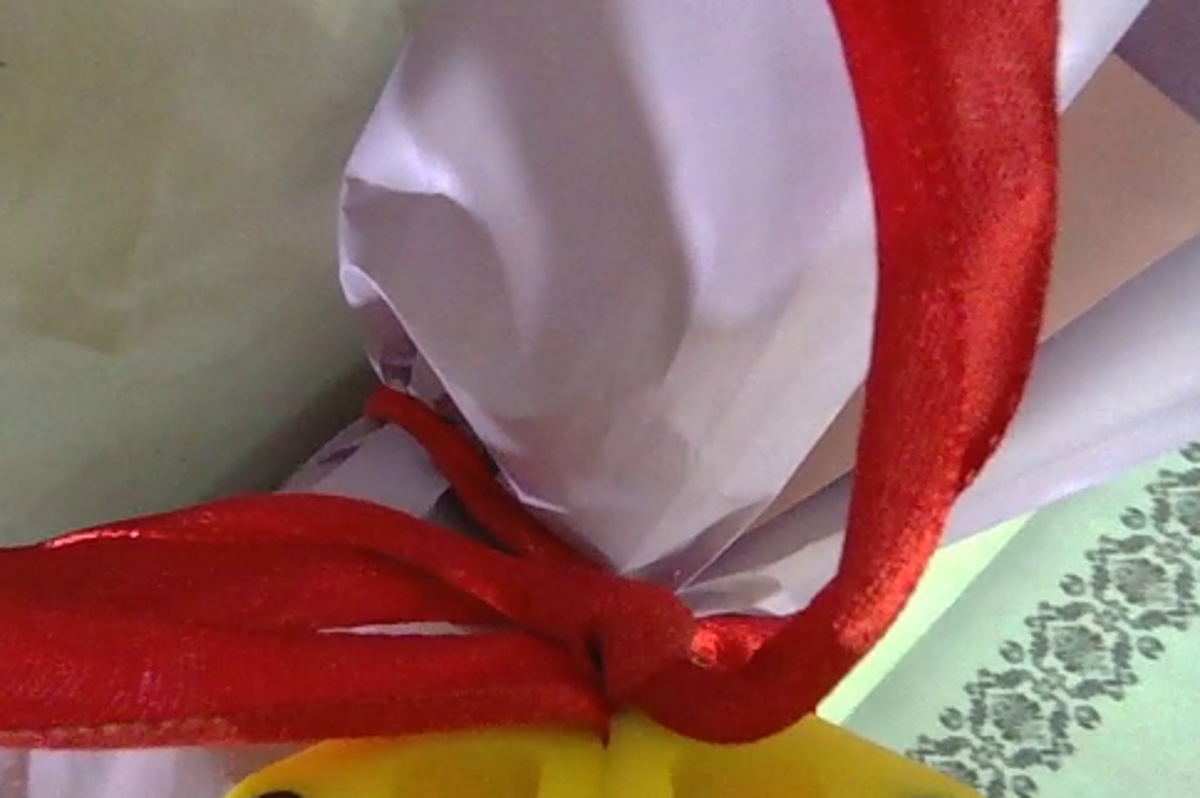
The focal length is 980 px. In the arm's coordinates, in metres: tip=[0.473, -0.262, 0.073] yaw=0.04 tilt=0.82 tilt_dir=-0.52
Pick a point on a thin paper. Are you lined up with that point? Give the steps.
Thin paper: pixel (618, 231)
Where the gripper would land if it went straight down: (321, 376)
Offset right in the picture ≈ 0.015 m
Offset up in the picture ≈ 0.040 m
Picture right, in the arm's axes = (cos(yaw), sin(yaw)) = (cos(0.04), sin(0.04)) = (0.999, 0.040)
Picture up, in the arm's axes = (-sin(yaw), cos(yaw)) = (-0.040, 0.999)
Move = offset right × picture right + offset up × picture up = 0.015 × (0.999, 0.040) + 0.040 × (-0.040, 0.999) = (0.013, 0.041) m
Goal = tip + move = (0.473, -0.262) + (0.013, 0.041) = (0.486, -0.221) m
Length of the move = √(0.013² + 0.041²) = 0.043 m
Lined up (within 0.02 m)? 0.043 ≥ 0.02, so no
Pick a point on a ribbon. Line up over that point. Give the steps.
Ribbon: pixel (953, 182)
Where the gripper would land if it went straight down: (321, 376)
Offset right in the picture ≈ 0.021 m
Offset up in the picture ≈ 0.056 m
Picture right, in the arm's axes = (cos(yaw), sin(yaw)) = (cos(0.04), sin(0.04)) = (0.999, 0.040)
Picture up, in the arm's axes = (-sin(yaw), cos(yaw)) = (-0.040, 0.999)
Move = offset right × picture right + offset up × picture up = 0.021 × (0.999, 0.040) + 0.056 × (-0.040, 0.999) = (0.019, 0.057) m
Goal = tip + move = (0.473, -0.262) + (0.019, 0.057) = (0.492, -0.205) m
Length of the move = √(0.019² + 0.057²) = 0.060 m
Already lined up (within 0.02 m)? 0.060 ≥ 0.02, so no
